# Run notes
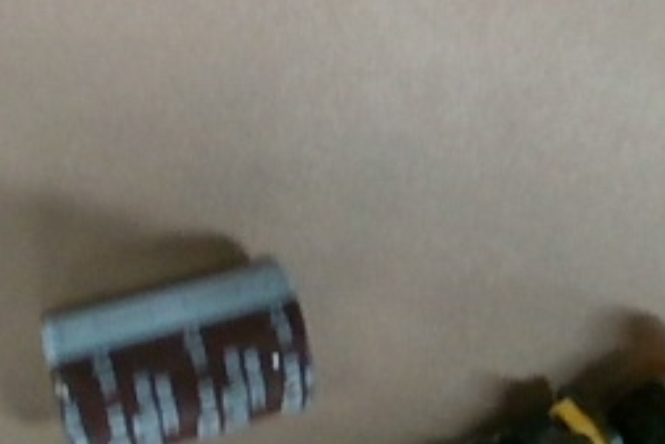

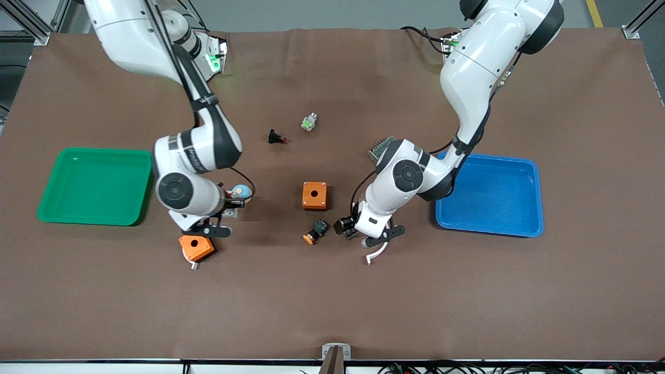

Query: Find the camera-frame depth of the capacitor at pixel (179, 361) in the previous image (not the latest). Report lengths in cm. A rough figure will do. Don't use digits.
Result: Nineteen centimetres
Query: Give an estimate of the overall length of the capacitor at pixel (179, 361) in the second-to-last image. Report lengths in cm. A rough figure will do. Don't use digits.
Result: Five centimetres
